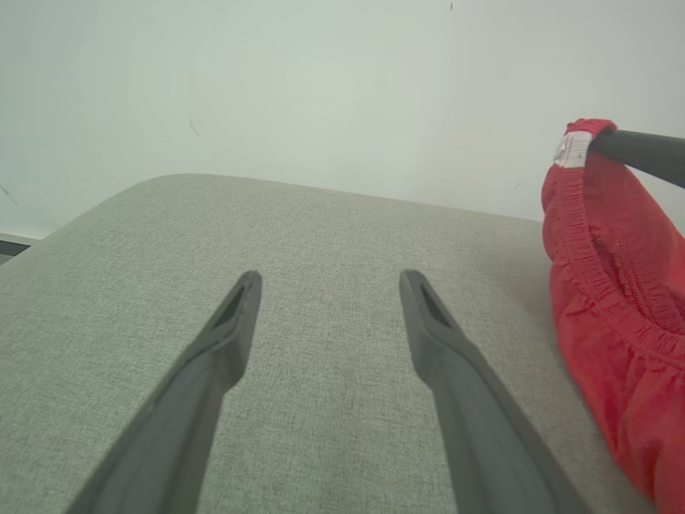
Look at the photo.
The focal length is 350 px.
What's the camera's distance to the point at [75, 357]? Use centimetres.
About 20.9 cm

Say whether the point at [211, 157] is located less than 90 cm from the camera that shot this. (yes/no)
Yes

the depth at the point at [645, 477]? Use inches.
About 6.9 in

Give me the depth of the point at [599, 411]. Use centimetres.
About 21.0 cm

